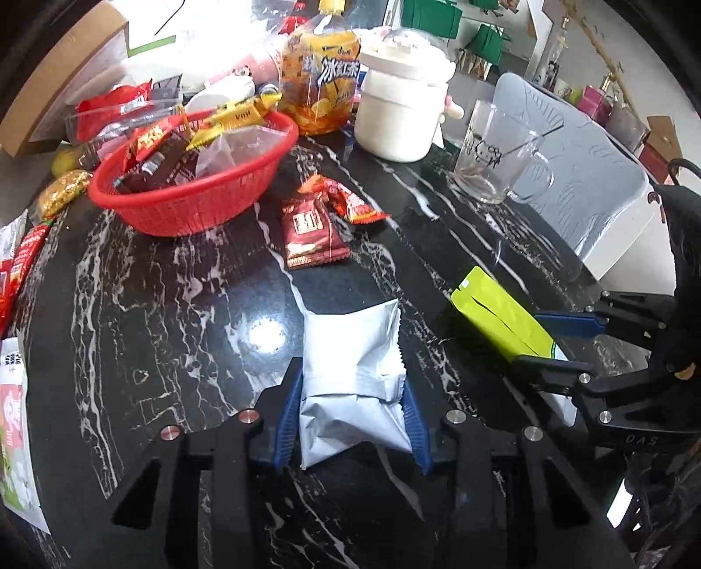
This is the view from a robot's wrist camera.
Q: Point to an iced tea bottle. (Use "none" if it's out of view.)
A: (319, 74)
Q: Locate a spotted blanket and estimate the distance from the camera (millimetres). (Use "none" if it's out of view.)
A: none
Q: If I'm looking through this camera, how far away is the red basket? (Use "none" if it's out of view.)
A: 119 mm.
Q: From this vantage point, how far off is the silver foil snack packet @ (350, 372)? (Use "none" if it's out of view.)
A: 94 mm.
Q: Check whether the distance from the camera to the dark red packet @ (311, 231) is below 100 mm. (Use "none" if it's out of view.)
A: No.
